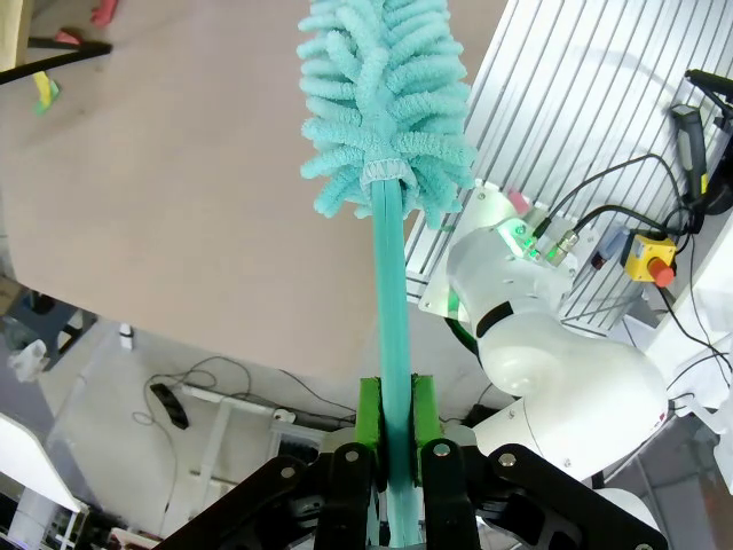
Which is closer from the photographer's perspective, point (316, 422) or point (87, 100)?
point (87, 100)

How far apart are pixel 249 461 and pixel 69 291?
6.817ft

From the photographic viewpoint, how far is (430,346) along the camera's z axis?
5.749 ft

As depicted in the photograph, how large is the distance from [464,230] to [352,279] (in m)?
0.211

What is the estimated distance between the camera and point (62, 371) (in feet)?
6.543

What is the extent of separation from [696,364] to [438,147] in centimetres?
83.1

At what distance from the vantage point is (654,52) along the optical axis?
45.1cm

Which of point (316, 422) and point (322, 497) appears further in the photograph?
point (316, 422)

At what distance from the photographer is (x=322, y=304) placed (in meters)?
0.541

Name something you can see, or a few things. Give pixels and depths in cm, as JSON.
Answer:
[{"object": "duster", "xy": [385, 92], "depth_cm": 13.2}]

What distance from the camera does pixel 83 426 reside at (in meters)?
2.310

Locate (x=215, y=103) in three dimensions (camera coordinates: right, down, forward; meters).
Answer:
(-0.164, -0.189, 0.393)

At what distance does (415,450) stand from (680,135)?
67.2 cm

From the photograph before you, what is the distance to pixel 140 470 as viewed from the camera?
2563 millimetres

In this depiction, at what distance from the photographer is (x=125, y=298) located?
21.23 inches

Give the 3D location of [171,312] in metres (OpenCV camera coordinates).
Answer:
(-0.288, 0.043, 0.552)

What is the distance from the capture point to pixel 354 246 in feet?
1.618

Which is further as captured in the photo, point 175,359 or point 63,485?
point 175,359
